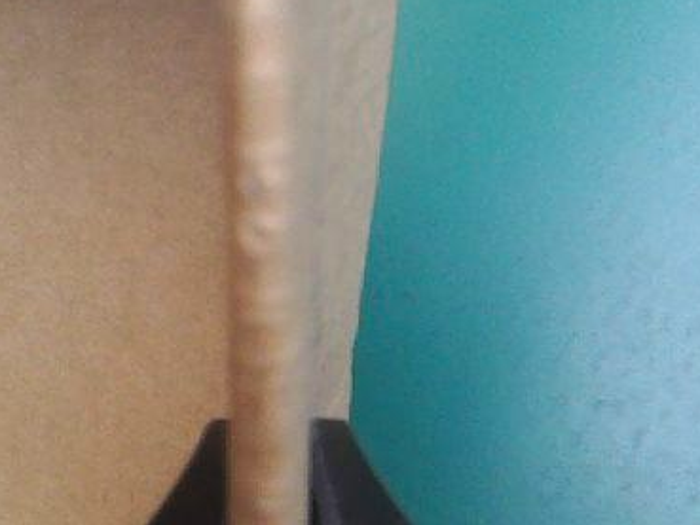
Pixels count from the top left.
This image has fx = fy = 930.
<question>What distance is point (217, 512) from the camera at, in cm?</question>
<answer>9.3cm.</answer>
<question>What distance is point (507, 364) from the camera at, in cm?</question>
<answer>27.2cm.</answer>
<question>From the camera, how far is point (376, 190), in cm?</question>
<answer>29.6cm.</answer>
<question>the depth at point (486, 230), in cm?</question>
<answer>28.5cm.</answer>
<question>How far apart are point (613, 368) and point (507, 364) in real space, point to point, in cm?</question>
<answer>2.8cm.</answer>
<question>Please tell me the depth of point (613, 368) as seen from the camera. Report lengths in cm.</question>
<answer>26.4cm.</answer>
